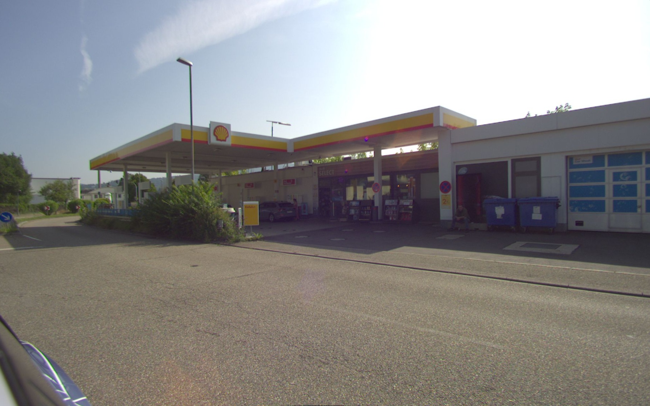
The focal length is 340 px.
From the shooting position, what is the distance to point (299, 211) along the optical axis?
25.4m

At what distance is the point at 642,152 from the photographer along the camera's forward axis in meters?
11.4

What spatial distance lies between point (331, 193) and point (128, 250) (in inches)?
616

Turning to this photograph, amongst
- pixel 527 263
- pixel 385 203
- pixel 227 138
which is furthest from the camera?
pixel 385 203

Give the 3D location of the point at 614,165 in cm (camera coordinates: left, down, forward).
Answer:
(-1042, -124, 1192)

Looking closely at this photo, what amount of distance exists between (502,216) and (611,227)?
11.4 ft

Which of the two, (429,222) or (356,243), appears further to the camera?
(429,222)

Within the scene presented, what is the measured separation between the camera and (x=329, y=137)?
761 inches

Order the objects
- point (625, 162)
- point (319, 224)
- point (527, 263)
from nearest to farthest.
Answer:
point (527, 263), point (625, 162), point (319, 224)

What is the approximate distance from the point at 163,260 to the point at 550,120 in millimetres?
14246

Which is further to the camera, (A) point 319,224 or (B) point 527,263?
(A) point 319,224

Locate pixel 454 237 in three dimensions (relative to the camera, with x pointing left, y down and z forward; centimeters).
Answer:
(-526, 135, 1317)

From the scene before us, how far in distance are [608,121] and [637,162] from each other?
1680 millimetres

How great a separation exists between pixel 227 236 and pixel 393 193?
15093mm

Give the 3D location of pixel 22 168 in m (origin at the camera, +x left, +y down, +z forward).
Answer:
(57.13, -6.27, 64.91)

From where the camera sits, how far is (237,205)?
3347cm

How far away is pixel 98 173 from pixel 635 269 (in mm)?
35594

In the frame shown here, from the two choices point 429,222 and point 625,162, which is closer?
point 625,162

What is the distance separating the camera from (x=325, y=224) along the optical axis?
22577 millimetres

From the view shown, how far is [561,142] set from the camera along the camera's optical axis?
41.2 feet

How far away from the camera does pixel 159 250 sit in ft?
41.5

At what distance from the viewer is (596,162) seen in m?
12.2

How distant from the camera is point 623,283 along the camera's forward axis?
20.5ft
